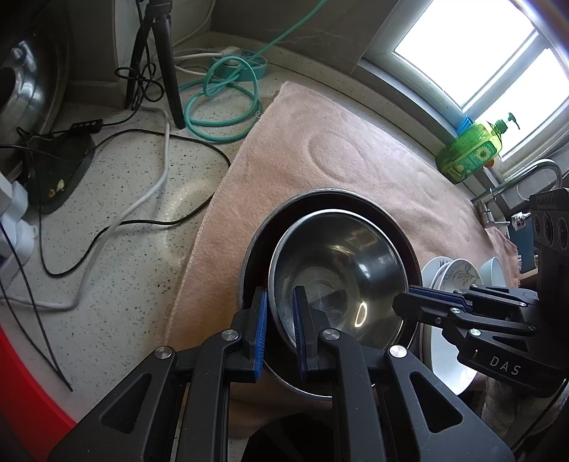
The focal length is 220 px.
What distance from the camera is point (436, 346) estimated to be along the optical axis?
19.2cm

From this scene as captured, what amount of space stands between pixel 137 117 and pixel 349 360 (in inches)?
14.51

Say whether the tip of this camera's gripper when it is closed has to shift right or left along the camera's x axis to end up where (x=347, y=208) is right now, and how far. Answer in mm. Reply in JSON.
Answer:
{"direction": "right", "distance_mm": 50}

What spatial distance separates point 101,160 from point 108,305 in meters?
0.186

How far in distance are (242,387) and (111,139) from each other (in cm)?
34.1

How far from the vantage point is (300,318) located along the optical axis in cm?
9.1

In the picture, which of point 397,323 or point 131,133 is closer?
point 397,323

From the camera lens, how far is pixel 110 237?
0.593ft

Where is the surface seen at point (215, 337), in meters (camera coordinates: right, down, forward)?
(-0.025, 0.039, 0.076)

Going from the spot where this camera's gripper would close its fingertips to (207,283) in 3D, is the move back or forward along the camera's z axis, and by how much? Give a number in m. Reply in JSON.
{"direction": "forward", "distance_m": 0.040}

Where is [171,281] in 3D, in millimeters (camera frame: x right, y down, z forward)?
(-105, 44, 189)

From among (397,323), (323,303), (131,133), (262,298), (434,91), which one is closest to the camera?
(262,298)

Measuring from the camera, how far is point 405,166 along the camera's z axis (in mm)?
324

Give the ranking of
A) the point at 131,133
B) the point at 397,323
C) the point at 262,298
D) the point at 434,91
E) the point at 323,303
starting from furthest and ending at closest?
the point at 434,91
the point at 131,133
the point at 323,303
the point at 397,323
the point at 262,298

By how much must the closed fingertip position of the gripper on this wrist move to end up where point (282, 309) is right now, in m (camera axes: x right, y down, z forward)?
(0.001, 0.012, 0.003)

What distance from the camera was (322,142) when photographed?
0.890 ft

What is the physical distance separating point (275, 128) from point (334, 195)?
0.498ft

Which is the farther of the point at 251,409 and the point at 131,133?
the point at 131,133

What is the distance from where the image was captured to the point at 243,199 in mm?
207

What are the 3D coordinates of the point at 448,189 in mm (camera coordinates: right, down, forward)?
(371, -103, 369)

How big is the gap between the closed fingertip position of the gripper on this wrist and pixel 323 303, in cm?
5.5

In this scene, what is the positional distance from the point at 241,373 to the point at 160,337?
0.150m

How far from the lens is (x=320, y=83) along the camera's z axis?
411 mm

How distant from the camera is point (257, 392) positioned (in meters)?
0.153

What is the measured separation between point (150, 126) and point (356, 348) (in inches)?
13.24

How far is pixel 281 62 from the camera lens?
384mm

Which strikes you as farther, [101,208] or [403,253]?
[101,208]
